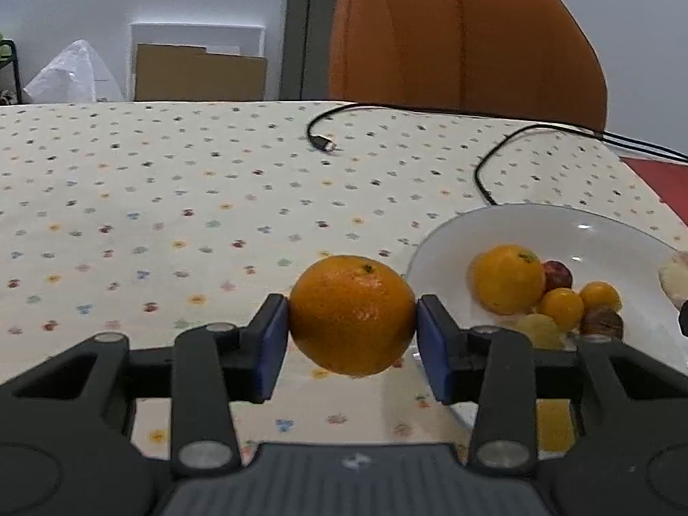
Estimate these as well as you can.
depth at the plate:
30 cm
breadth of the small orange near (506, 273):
4 cm
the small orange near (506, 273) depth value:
26 cm
